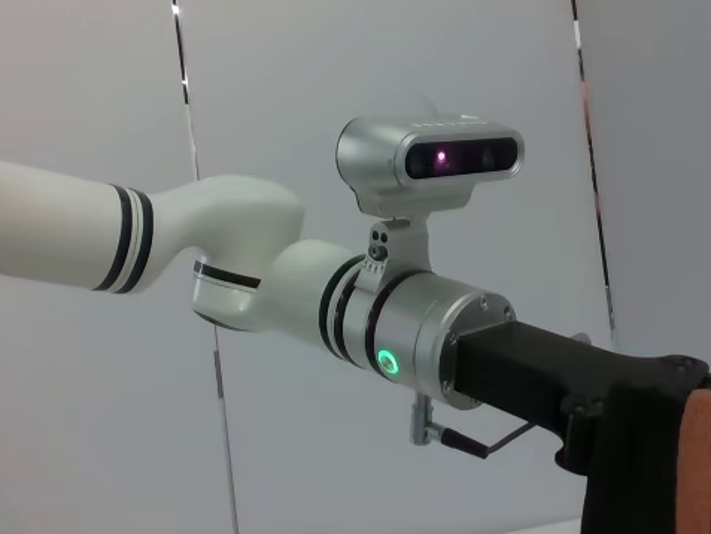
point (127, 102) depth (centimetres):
81.9
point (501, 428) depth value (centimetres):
88.1
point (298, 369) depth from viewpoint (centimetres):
83.8
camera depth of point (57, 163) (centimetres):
80.0
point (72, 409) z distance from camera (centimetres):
78.5
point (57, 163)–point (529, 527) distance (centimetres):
55.8
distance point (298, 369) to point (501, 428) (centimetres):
21.1
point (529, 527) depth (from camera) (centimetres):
88.0
